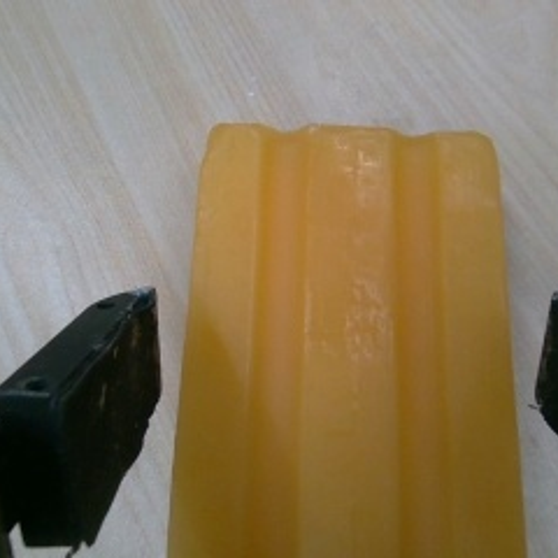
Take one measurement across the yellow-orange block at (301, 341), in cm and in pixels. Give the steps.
Real size ≈ 7.0 cm
Endpoints: (187, 341), (508, 341)
Apparent size = 508 − 187 = 321 px
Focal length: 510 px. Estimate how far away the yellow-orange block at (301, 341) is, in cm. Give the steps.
Depth = focal length × real size ÷ apparent size = 510 × 7.0 ÷ 321 = 11.1 cm
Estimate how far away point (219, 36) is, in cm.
16.2
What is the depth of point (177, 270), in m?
0.144
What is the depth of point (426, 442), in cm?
10.6
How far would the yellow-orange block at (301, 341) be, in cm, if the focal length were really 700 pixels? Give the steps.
Depth = focal length × real size ÷ apparent size = 700 × 7.0 ÷ 321 = 15.3 cm
